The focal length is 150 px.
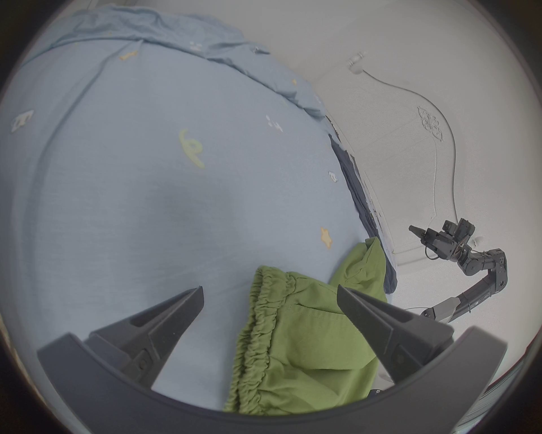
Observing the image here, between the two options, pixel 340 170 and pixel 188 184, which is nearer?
pixel 188 184

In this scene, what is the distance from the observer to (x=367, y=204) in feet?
2.064

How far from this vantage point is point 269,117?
0.268 metres

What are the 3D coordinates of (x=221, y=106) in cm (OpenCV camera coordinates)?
(-7.3, -16.5, 18.0)

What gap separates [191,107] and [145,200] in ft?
0.447

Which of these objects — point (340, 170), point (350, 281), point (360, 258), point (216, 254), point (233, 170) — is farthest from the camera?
point (340, 170)

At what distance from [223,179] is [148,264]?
0.099 meters

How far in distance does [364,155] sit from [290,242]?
90.9 centimetres

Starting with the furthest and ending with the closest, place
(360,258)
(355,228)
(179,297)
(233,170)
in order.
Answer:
(355,228) > (360,258) > (233,170) > (179,297)

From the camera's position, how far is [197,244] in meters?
0.102

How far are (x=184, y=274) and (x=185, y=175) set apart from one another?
0.266 feet

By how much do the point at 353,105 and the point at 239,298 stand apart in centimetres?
117.6

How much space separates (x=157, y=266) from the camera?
0.255 ft

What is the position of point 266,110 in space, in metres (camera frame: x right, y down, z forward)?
(-0.010, -0.231, 0.275)

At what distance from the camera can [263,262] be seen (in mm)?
135

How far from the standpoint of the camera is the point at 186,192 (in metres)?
0.110

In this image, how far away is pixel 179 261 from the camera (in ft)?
0.292

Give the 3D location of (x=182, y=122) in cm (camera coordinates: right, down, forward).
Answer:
(-9.6, -10.3, 12.7)

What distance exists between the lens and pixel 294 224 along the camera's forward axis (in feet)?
0.618

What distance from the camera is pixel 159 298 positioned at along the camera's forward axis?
71 millimetres

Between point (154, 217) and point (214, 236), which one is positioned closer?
point (154, 217)

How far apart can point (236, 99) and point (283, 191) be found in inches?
7.63

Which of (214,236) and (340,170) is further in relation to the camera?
(340,170)
